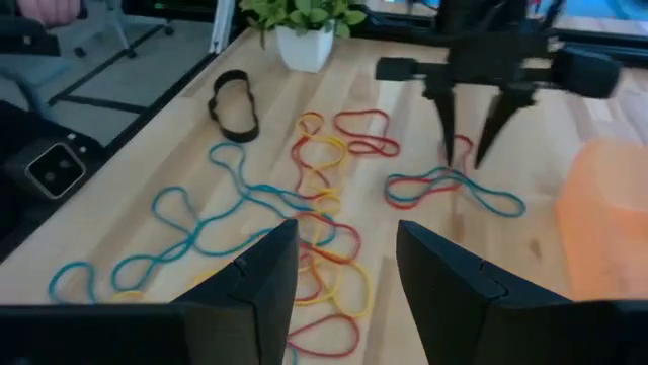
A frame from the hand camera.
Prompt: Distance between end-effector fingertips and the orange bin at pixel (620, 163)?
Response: around 0.307 meters

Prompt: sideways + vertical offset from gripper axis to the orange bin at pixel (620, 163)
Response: 0.249 meters right, 0.031 meters down

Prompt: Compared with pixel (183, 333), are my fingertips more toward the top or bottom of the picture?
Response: top

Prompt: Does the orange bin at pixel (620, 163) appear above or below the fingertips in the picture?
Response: above

